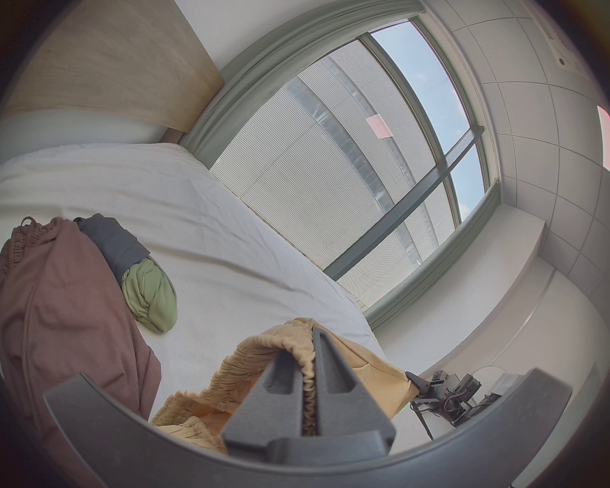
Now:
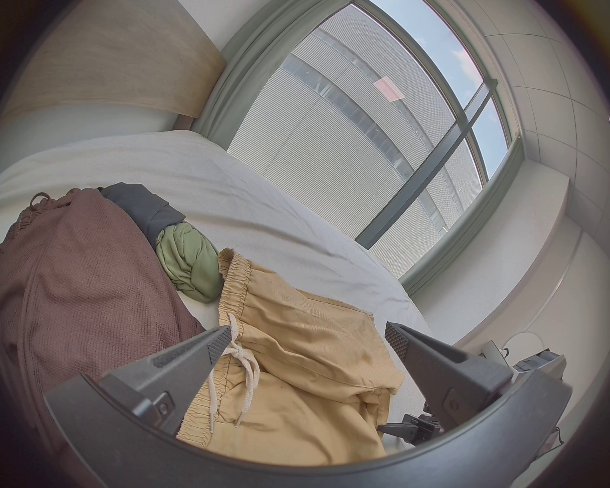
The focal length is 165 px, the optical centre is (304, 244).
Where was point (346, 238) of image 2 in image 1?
[313, 270]
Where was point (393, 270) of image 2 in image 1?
[362, 299]
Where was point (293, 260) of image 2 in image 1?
[248, 297]
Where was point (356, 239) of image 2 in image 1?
[328, 268]
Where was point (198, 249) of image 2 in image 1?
[156, 288]
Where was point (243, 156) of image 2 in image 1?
[225, 177]
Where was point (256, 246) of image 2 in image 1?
[214, 281]
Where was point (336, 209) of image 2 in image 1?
[308, 240]
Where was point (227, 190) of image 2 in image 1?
[197, 219]
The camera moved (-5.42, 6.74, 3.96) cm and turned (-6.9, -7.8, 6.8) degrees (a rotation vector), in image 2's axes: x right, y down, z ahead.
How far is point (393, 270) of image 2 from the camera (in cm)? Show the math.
Match in image 1: (362, 299)
Lens distortion: too large to triangulate
Depth ≈ 165.0 cm
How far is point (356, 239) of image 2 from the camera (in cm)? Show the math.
Match in image 1: (328, 268)
Lens distortion: small
With the camera's turn undone = (328, 268) rotated by (6.9, 7.8, -6.8) degrees = (353, 244)
Disparity in y = 244 - 239 = 5 px, too small to triangulate
Depth ≈ 152.0 cm
